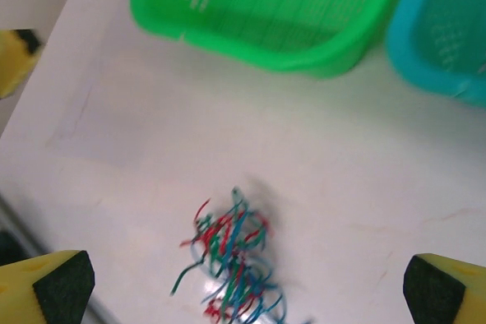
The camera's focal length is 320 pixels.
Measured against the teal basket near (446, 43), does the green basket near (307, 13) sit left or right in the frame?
Left
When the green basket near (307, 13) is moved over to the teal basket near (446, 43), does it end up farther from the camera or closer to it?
Closer
